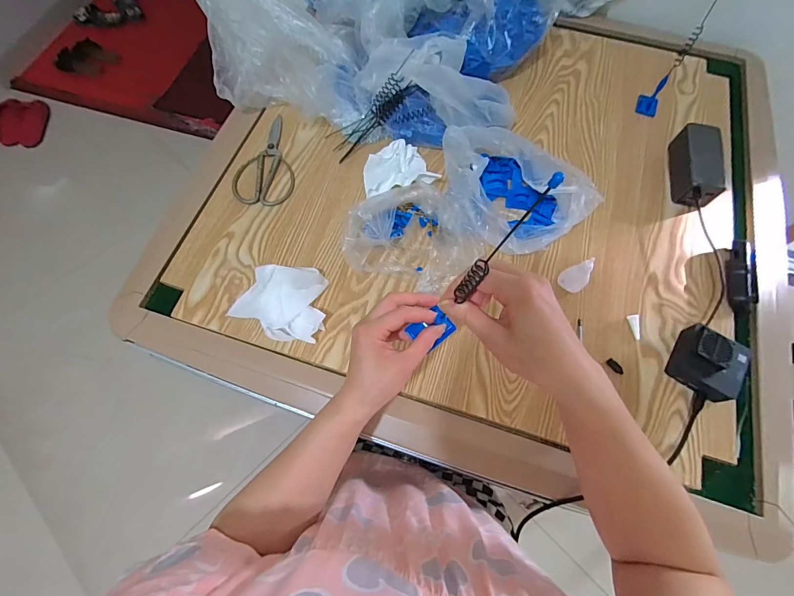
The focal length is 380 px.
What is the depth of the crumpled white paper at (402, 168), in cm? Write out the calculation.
Edges: (365, 193), (441, 175)
Real size ≈ 12.5 cm
Size in pixels = √((441 − 365)² + (193 − 175)²) = 78 px
Depth = focal length × real size / size in pixels = 380 × 12.5 / 78 = 60.9 cm
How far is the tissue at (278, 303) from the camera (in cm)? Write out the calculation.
Edges: (227, 315), (325, 315)
Real size ≈ 13.2 cm
Size in pixels = 325 − 227 = 98 px
Depth = focal length × real size / size in pixels = 380 × 13.2 / 98 = 51.2 cm
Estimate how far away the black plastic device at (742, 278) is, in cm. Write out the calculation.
Edges: (737, 240), (742, 315)
Real size ≈ 10.7 cm
Size in pixels = √((742 − 737)² + (315 − 240)²) = 75 px
Depth = focal length × real size / size in pixels = 380 × 10.7 / 75 = 54.2 cm
